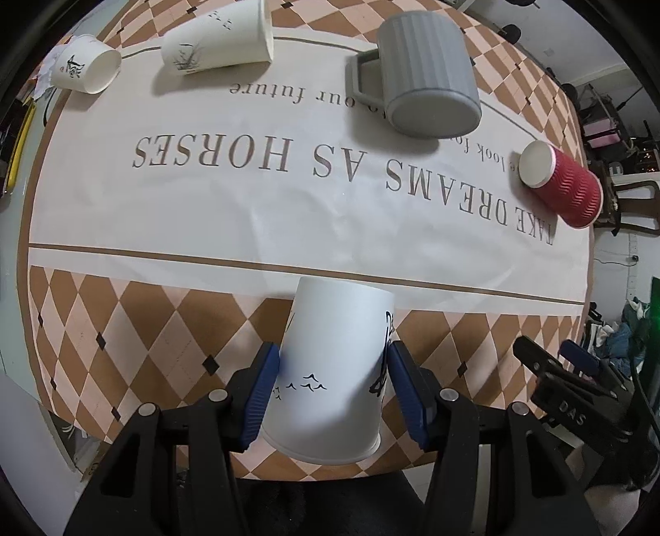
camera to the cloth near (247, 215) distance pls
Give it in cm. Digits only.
18
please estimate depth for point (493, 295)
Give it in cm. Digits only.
23
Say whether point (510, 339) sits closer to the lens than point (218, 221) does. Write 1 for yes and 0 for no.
0
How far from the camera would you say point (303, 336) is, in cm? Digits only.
11
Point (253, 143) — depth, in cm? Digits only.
17
